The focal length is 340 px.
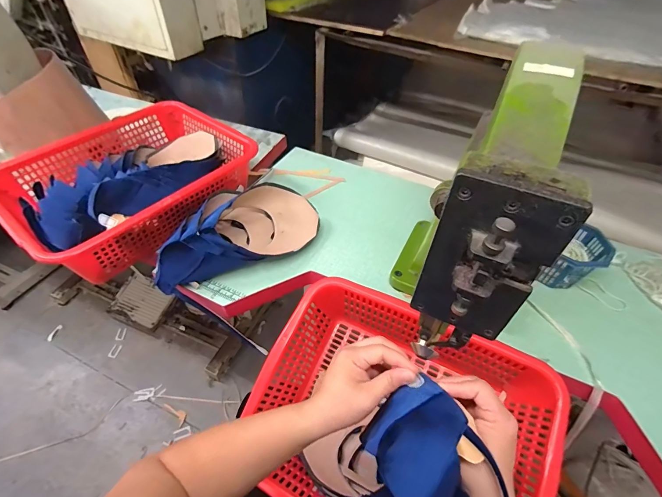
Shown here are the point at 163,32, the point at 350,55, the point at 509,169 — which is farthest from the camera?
the point at 350,55

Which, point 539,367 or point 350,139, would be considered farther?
point 350,139

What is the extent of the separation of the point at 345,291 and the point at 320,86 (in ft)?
3.445

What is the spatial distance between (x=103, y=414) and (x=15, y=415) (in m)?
0.299

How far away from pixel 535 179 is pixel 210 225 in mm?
478

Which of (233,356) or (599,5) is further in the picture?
(599,5)

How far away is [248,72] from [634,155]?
2130 mm

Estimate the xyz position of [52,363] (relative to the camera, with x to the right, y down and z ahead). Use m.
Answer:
(-1.002, 0.413, 1.209)

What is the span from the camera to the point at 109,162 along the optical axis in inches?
26.97

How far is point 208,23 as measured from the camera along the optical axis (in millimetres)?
1164

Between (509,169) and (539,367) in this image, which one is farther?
(539,367)

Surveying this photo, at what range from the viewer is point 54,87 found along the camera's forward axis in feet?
2.276

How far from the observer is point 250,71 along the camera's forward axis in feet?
4.478

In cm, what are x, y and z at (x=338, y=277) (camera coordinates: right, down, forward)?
(1.3, 5.2, 59.9)

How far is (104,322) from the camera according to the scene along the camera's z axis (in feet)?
4.279

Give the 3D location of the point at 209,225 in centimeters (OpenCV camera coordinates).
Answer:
(-20.0, -3.8, 55.8)

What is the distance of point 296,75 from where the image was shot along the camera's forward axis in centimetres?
156.5

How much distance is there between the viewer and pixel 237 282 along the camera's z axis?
0.594 metres

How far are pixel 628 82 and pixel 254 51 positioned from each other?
1.218 m

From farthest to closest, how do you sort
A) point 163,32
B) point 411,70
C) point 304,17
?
1. point 411,70
2. point 304,17
3. point 163,32

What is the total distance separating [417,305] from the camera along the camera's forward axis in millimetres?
304

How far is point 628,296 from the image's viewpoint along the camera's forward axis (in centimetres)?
59.4

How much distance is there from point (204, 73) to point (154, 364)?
114.4 cm
